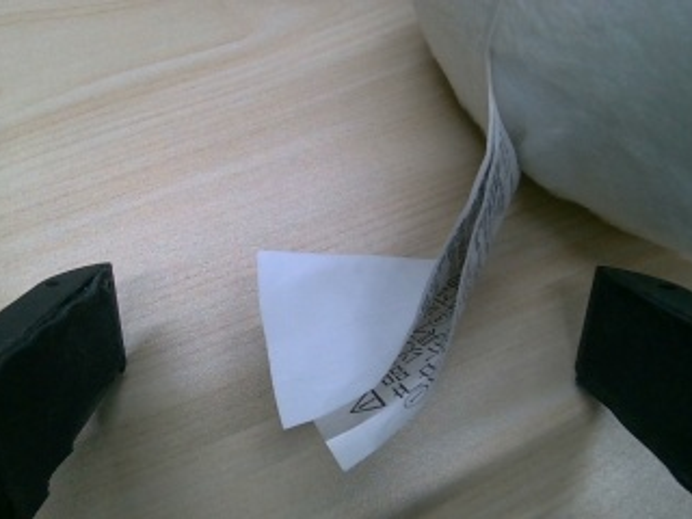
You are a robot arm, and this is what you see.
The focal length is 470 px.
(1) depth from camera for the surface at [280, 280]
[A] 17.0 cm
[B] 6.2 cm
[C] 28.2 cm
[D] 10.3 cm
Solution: D
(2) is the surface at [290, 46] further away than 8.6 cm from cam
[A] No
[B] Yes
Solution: B
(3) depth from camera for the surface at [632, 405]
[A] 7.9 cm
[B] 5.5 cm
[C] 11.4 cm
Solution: A
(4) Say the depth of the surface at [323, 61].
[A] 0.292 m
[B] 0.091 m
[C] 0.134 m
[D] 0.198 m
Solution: C
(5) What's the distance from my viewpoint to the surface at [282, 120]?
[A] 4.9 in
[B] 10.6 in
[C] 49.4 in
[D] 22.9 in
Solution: A
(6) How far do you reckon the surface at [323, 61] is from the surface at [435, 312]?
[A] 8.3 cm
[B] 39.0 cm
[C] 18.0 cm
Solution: A
